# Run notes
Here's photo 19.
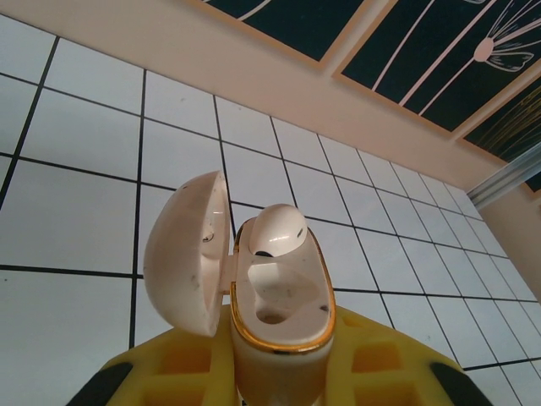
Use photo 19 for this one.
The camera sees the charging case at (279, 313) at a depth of 7 centimeters.
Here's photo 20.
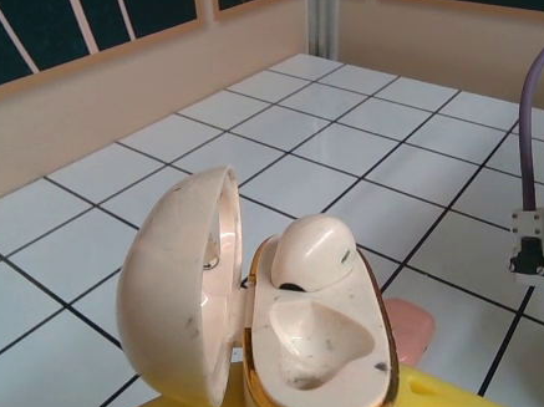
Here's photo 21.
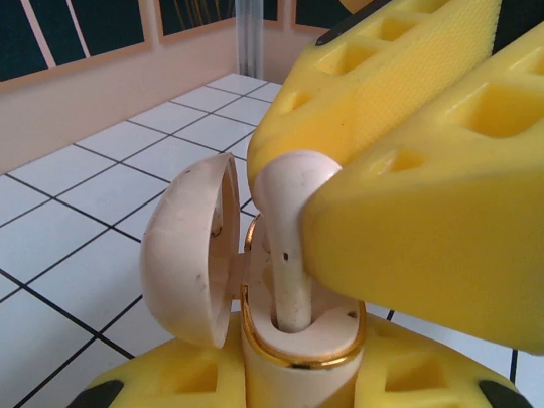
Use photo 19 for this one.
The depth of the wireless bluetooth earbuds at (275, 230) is 9 centimeters.
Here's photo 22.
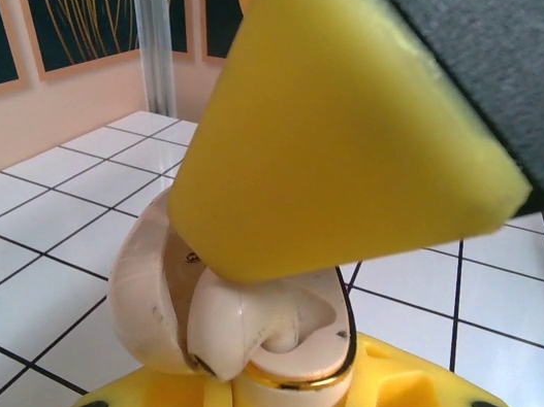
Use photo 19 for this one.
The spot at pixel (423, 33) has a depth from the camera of 48 centimeters.
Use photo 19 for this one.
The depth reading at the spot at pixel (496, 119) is 66 centimeters.
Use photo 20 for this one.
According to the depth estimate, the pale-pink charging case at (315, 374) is 7 centimeters from the camera.
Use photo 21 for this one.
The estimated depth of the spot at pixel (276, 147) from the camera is 7 centimeters.
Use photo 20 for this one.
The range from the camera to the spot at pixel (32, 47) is 52 centimeters.
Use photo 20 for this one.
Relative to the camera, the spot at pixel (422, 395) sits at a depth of 8 centimeters.
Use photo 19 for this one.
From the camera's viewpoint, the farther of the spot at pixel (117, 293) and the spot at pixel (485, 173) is the spot at pixel (485, 173).
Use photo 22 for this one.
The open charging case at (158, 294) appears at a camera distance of 6 centimeters.
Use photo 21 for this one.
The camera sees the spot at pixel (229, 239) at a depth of 9 centimeters.
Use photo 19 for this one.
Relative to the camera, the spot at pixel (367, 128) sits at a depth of 61 centimeters.
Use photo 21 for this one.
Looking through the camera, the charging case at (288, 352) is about 6 centimeters away.
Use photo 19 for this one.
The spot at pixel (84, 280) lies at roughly 25 centimeters from the camera.
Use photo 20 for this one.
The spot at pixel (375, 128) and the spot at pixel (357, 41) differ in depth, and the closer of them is the spot at pixel (375, 128).
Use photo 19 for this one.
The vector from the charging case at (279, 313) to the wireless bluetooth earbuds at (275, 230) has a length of 2 centimeters.
